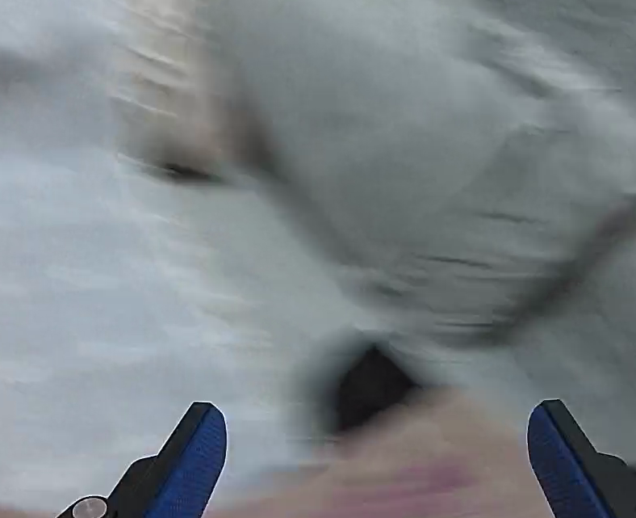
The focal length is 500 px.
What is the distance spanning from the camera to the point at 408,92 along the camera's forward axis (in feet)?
1.737

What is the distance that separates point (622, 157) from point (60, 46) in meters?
0.607

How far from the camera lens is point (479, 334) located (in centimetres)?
55.4

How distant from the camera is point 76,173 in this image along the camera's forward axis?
17.09 inches

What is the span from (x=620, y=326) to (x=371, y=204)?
1.055ft

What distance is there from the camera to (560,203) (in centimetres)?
48.5

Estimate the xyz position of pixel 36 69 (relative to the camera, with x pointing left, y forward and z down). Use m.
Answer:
(0.284, 0.414, -0.186)

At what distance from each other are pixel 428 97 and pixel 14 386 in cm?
47.6

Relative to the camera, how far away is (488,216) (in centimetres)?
50.2

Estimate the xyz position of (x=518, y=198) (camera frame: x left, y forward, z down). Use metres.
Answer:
(-0.209, 0.492, -0.065)

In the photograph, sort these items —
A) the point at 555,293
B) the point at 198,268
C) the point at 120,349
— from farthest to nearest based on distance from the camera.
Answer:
the point at 555,293 → the point at 198,268 → the point at 120,349

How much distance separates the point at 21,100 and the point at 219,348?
0.316 meters

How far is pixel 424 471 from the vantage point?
20.8 centimetres

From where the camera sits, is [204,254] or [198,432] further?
[204,254]

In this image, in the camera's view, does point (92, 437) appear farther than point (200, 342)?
No

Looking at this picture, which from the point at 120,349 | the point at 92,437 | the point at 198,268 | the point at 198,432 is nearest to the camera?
the point at 198,432

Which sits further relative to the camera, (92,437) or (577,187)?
(577,187)

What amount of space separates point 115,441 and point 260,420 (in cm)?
10.8

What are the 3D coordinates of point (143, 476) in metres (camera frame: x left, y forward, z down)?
(0.033, 0.083, 0.039)

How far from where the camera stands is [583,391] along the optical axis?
1.727 feet

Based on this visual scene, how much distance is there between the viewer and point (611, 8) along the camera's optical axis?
55.3 centimetres

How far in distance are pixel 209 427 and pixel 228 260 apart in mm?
365

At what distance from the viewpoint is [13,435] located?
23.8 centimetres
